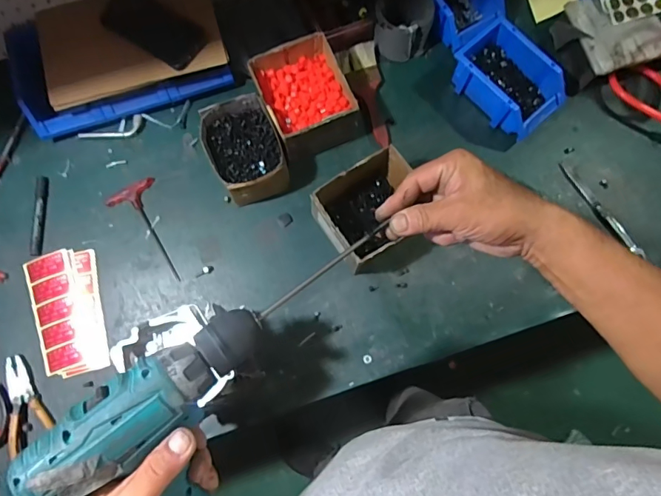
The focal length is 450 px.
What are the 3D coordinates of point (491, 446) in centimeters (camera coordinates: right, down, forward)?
(10.0, 12.4, 27.8)

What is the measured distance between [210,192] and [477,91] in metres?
0.50

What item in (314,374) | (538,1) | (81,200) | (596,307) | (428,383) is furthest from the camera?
(428,383)

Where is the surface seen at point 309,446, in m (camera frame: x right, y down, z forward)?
(-0.063, 0.608, 1.361)

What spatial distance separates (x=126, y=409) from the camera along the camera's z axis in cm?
30.0

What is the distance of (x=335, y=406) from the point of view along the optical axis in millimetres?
1413

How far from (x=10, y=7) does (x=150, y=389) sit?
0.76m

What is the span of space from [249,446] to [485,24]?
1233 millimetres

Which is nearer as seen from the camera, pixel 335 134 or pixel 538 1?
pixel 335 134

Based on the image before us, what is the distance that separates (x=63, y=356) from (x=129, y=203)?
0.27m

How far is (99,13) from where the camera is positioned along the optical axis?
73.0cm

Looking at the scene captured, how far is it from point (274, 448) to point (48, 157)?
1001 millimetres

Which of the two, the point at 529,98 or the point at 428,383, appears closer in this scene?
the point at 529,98

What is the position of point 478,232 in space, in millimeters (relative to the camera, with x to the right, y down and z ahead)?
(125, -13, 375)

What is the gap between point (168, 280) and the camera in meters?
0.74

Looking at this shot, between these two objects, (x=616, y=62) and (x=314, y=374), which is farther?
(x=616, y=62)

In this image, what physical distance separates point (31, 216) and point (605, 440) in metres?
1.52

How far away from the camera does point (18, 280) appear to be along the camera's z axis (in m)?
0.73

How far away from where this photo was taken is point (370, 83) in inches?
31.67

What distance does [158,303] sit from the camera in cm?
72.9

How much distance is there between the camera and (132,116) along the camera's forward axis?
0.79 meters

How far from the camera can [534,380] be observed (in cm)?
134.0

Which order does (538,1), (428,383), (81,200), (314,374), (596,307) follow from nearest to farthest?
(596,307) < (314,374) < (81,200) < (538,1) < (428,383)
